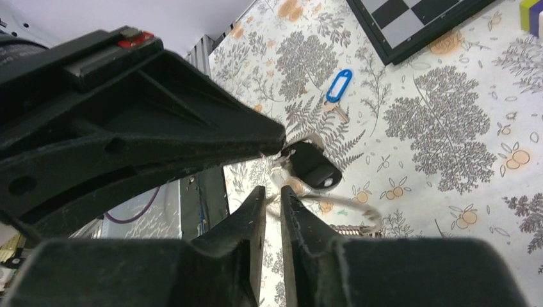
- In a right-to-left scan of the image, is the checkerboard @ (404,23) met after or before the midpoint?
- before
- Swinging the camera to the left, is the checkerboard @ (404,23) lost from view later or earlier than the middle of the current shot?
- earlier
